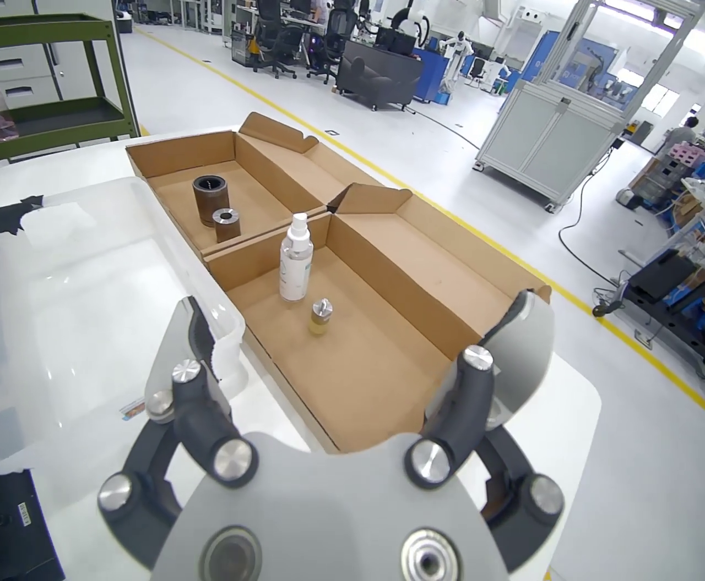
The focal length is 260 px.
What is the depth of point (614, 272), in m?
1.90
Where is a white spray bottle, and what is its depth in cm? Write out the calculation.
Location: (297, 248)
Edge pixels: (280, 256), (312, 257)
Span in the image = sqrt((312 - 280)^2 + (257 - 256)^2) = 32 px
Actual span ≈ 3.9 cm
Depth = focal length * actual span / span in the image = 260 * 3.9 / 32 = 31.7 cm
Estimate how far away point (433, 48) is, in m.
3.63
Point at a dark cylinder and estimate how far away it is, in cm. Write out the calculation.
Location: (209, 188)
Edge pixels: (197, 203), (228, 196)
Span in the image = sqrt((228 - 197)^2 + (203 - 196)^2) = 32 px
Actual span ≈ 4.9 cm
Depth = focal length * actual span / span in the image = 260 * 4.9 / 32 = 39.8 cm
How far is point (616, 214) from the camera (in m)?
2.74
